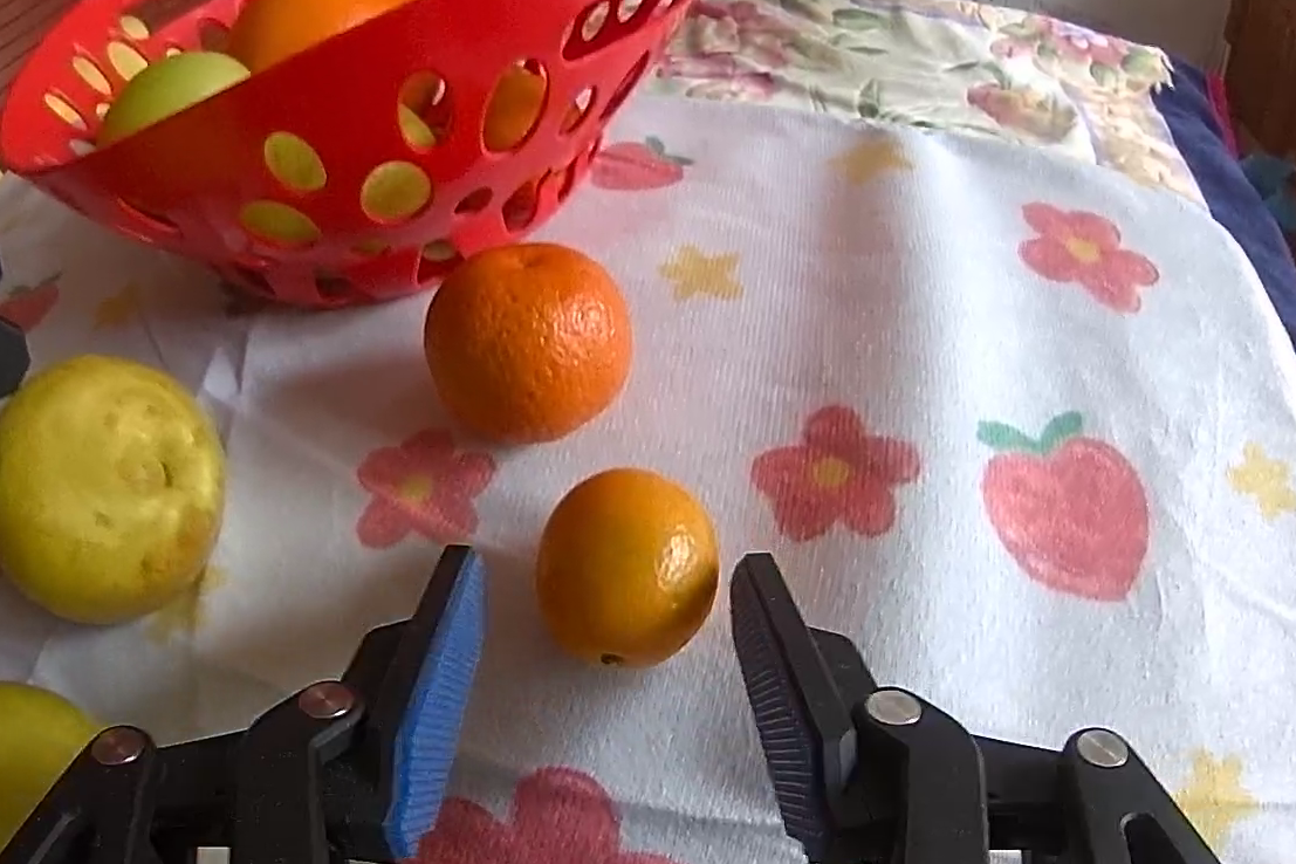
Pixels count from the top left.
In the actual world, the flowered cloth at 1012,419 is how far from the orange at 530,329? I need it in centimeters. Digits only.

11.6

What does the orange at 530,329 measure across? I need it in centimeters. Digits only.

4.5

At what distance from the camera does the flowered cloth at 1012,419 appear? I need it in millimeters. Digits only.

156

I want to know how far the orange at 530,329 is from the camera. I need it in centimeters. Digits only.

14.2

